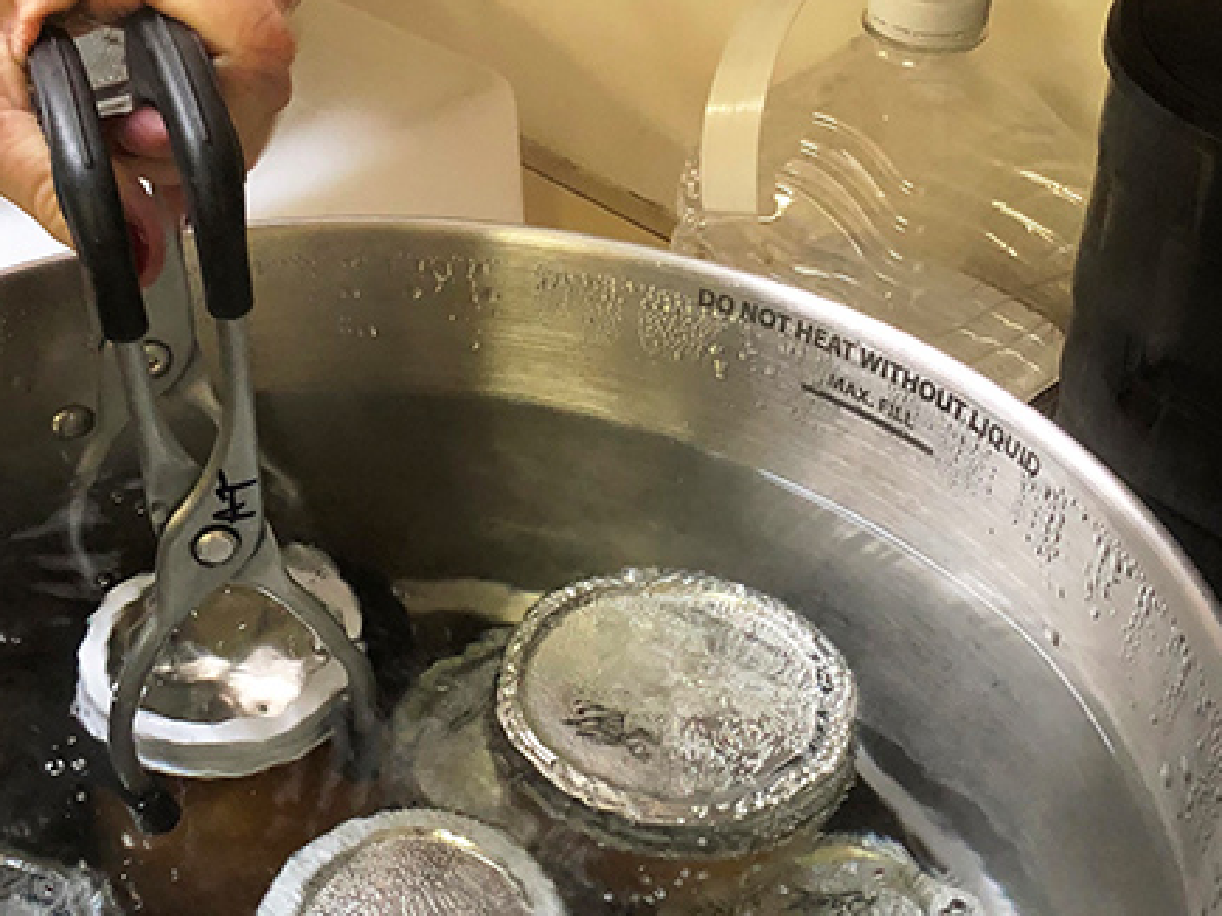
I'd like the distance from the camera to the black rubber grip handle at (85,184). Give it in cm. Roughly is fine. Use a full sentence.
The black rubber grip handle at (85,184) has a depth from the camera of 56 centimetres.

